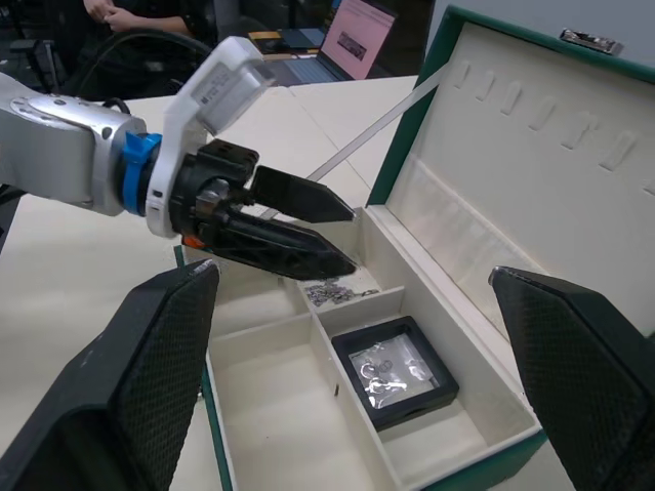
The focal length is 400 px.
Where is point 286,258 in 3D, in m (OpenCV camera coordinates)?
(-0.022, 0.007, 0.210)

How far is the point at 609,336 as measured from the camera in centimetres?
6.5

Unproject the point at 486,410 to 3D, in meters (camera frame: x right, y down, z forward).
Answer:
(0.102, 0.106, 0.256)

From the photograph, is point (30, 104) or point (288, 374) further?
point (288, 374)

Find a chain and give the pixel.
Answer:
[329, 292]

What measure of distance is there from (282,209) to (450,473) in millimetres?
181

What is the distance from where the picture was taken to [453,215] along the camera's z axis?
1.016 feet

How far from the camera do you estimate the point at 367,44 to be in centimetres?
102.9

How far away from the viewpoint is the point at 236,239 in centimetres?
21.3

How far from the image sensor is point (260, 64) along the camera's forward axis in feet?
0.637

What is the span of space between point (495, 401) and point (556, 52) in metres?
0.214

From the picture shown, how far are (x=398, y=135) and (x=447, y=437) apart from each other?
0.754ft

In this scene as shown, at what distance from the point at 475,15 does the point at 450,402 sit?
26.4cm

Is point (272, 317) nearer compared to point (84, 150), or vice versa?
point (84, 150)

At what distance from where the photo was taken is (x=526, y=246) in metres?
0.261

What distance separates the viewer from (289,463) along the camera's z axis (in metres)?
0.252

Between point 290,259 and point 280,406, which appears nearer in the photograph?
point 290,259

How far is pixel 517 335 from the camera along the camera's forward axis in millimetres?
94
